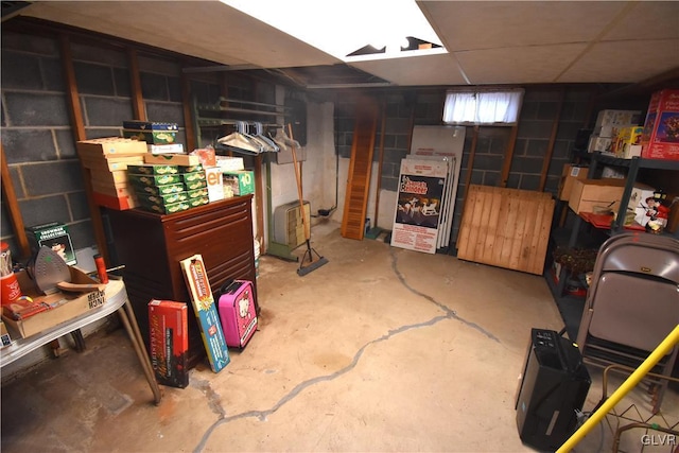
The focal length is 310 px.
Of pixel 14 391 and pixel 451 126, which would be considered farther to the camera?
pixel 451 126

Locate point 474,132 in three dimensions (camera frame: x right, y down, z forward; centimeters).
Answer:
(173, -121, 396)

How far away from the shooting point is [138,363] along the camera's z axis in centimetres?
215

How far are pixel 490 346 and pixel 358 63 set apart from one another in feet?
7.67

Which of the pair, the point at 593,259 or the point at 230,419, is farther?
the point at 593,259

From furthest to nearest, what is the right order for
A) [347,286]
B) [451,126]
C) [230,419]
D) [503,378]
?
[451,126], [347,286], [503,378], [230,419]

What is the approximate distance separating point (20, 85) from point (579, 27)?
9.43ft

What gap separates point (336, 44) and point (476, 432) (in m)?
2.38

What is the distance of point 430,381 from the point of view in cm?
206

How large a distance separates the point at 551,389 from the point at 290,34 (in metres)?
2.18

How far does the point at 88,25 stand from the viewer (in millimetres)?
1657

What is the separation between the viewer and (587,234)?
3.17 metres

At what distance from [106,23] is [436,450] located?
9.13ft

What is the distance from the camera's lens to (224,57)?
7.33 ft

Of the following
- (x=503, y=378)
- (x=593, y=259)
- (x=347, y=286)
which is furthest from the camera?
(x=347, y=286)

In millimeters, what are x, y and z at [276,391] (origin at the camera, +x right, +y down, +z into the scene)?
(-397, 1042, 1947)

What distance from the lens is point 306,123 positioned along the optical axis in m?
4.46

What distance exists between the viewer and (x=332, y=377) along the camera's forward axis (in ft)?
6.79

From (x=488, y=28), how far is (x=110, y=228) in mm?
2672

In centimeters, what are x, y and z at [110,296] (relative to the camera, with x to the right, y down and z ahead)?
(-111, 34, 150)

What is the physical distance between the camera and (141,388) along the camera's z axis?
1.94 m

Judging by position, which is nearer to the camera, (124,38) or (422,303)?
(124,38)

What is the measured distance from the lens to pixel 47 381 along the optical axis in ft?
6.47
